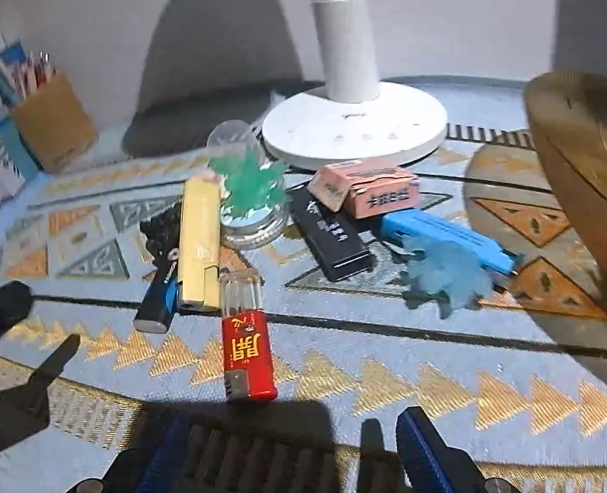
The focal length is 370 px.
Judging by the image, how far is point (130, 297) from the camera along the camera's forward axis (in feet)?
0.719

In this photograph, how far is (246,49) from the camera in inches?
14.94

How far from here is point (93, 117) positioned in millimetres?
474

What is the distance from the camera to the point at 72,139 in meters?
0.423

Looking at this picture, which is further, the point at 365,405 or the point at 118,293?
the point at 118,293

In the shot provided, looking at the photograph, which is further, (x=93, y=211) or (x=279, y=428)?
(x=93, y=211)

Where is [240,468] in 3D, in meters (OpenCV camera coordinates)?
(-0.026, 0.091, 0.133)

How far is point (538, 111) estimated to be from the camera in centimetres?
16.5

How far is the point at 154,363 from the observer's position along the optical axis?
0.179 m

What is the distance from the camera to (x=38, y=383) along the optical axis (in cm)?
18.2

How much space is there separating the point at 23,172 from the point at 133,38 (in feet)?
0.849

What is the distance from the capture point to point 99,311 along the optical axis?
0.709ft

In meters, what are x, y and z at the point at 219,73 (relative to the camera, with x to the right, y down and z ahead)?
(-0.097, -0.213, 0.408)

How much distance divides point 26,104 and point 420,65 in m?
0.467

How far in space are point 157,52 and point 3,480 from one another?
461 millimetres

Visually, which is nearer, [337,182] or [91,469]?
[91,469]

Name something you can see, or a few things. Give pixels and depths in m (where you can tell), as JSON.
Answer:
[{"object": "red lighter", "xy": [247, 354], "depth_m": 0.162}, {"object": "amber bowl", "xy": [604, 227]}]

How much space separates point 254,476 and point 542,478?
0.122 m
